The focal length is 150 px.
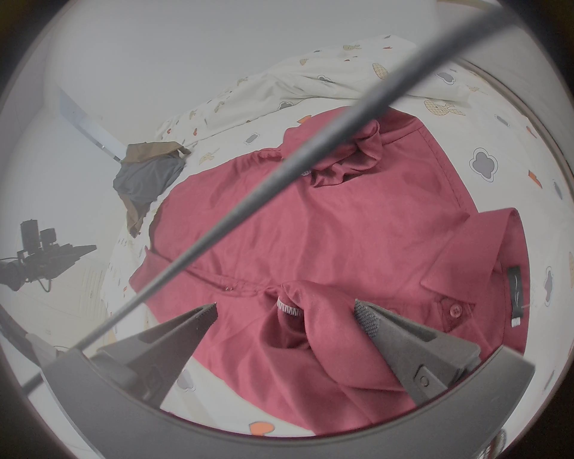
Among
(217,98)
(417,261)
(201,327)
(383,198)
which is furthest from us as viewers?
(217,98)

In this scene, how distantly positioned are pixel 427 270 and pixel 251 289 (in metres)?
0.186

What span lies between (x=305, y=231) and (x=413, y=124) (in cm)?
21.1

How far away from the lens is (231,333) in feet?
0.474

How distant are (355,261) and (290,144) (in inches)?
5.72

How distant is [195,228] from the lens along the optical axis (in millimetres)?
270

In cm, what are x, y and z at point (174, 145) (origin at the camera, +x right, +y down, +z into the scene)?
(-47.2, -35.6, 51.3)

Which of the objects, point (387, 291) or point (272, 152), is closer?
point (387, 291)

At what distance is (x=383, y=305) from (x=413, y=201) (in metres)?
0.108

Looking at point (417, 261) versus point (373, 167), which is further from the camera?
point (373, 167)

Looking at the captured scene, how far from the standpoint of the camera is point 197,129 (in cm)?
65.7

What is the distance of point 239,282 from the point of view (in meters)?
0.187

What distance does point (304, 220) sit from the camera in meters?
0.185

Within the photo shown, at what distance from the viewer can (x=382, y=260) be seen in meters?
0.132

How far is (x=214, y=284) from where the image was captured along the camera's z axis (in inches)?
7.50

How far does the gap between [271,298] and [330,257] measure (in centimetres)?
7.4

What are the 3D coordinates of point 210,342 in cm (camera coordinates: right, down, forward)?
(-8.4, 12.6, 13.9)

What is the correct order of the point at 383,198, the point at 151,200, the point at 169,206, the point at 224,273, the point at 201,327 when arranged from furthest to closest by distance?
1. the point at 151,200
2. the point at 169,206
3. the point at 224,273
4. the point at 383,198
5. the point at 201,327

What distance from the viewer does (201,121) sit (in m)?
0.624

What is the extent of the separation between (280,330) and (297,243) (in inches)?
3.73

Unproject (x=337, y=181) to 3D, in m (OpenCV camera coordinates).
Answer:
(0.062, -0.060, 0.182)

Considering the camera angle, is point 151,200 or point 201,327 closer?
point 201,327

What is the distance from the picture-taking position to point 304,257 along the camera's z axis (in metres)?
0.169
